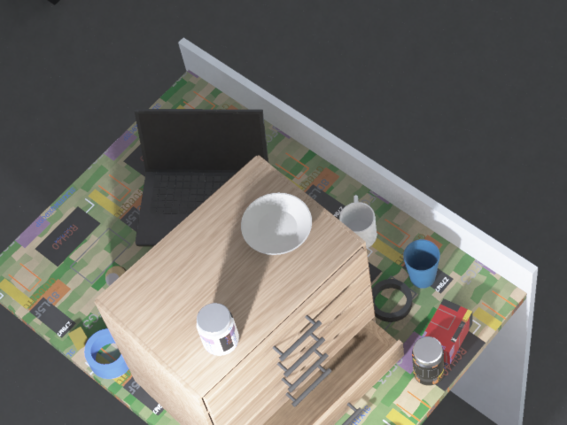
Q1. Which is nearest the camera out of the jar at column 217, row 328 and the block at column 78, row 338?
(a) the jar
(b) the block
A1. a

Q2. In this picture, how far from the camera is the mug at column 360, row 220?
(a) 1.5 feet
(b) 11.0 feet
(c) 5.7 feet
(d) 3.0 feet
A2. b

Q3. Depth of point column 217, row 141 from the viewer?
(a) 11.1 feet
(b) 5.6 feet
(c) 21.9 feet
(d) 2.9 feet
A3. a

